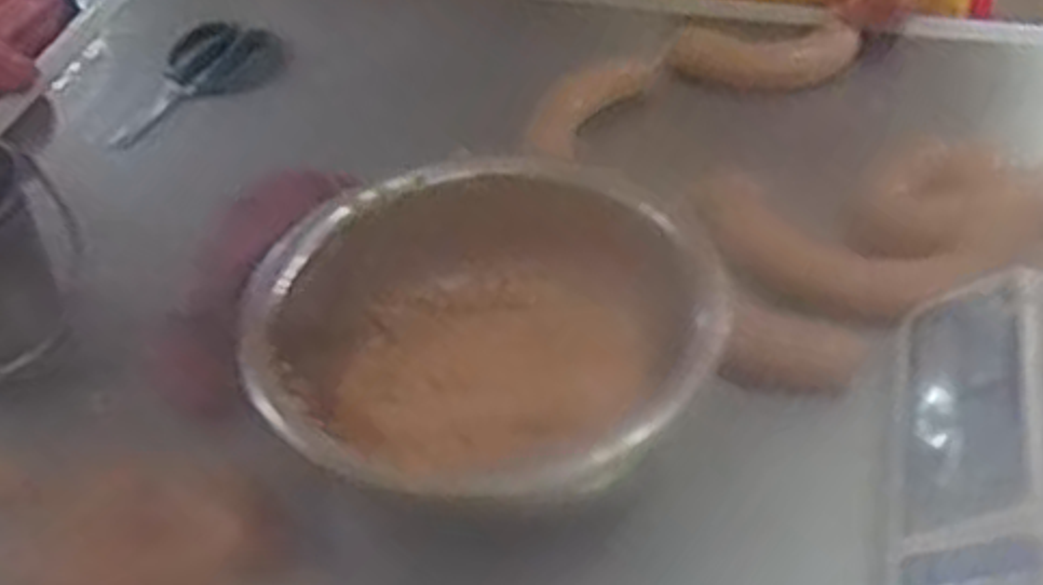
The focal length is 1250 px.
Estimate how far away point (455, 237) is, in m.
0.788
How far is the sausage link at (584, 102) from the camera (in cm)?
107.6
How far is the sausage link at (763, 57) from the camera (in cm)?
108.6
